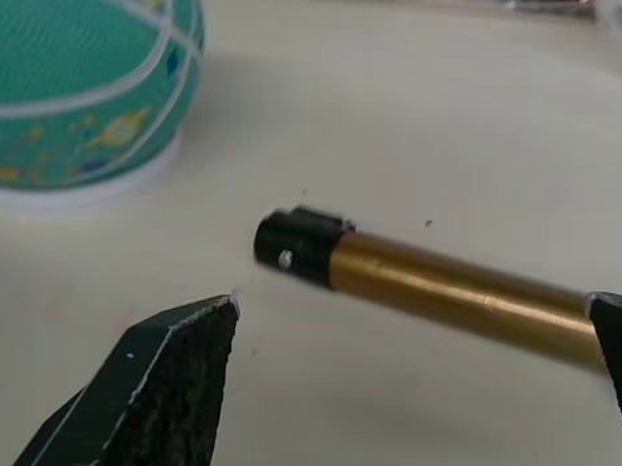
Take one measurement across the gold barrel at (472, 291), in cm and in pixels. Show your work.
Actual size ≈ 2.6 cm
Edges: (462, 327), (480, 267)
Size in the image = √((480 - 462)² + (327 - 267)²) = 63 px
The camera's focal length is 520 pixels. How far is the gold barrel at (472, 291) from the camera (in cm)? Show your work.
Depth = focal length × actual size / size in the image = 520 × 2.6 / 63 = 21.5 cm
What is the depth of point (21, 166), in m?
0.239
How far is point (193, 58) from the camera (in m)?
0.276
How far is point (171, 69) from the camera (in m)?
0.259
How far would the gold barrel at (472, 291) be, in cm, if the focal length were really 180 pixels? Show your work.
Depth = focal length × actual size / size in the image = 180 × 2.6 / 63 = 7.4 cm
